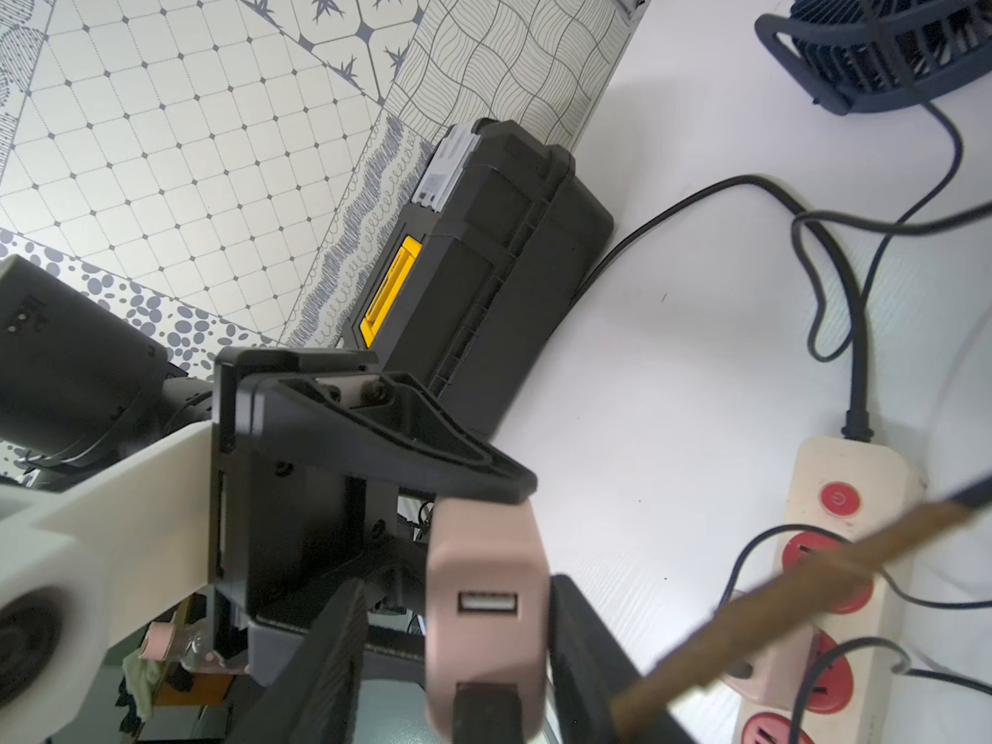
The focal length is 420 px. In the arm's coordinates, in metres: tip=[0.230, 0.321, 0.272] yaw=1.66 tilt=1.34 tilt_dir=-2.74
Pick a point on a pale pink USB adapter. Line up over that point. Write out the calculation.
Pale pink USB adapter: pixel (488, 566)
Going straight down, the gripper lands at: (844, 686)
Offset right in the image ≈ 0.016 m, ignoring height (the point only appears left of the landing spot because of the viewpoint)
Offset up in the image ≈ 0.003 m
Image right, in the arm's axes = (cos(yaw), sin(yaw)) = (cos(1.66), sin(1.66)) = (-0.089, 0.996)
Image up, in the arm's axes = (-sin(yaw), cos(yaw)) = (-0.996, -0.089)
Move = offset right × image right + offset up × image up = 0.016 × (-0.089, 0.996) + 0.003 × (-0.996, -0.089) = (-0.004, 0.016) m
Target = tip + move = (0.230, 0.321) + (-0.004, 0.016) = (0.226, 0.337) m
Distance to move = √((-0.004)² + 0.016²) = 0.016 m
Lined up before moving (within 0.02 m)? 0.016 < 0.02, so yes
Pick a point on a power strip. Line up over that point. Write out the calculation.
Power strip: pixel (857, 484)
Going straight down, the gripper lands at: (844, 686)
Offset right in the image ≈ 0.049 m
Offset up in the image ≈ 0.078 m
Image right, in the arm's axes = (cos(yaw), sin(yaw)) = (cos(1.66), sin(1.66)) = (-0.089, 0.996)
Image up, in the arm's axes = (-sin(yaw), cos(yaw)) = (-0.996, -0.089)
Move = offset right × image right + offset up × image up = 0.049 × (-0.089, 0.996) + 0.078 × (-0.996, -0.089) = (-0.082, 0.042) m
Target = tip + move = (0.230, 0.321) + (-0.082, 0.042) = (0.148, 0.363) m
Distance to move = √((-0.082)² + 0.042²) = 0.092 m
Lined up before moving (within 0.02 m)? 0.092 ≥ 0.02, so no
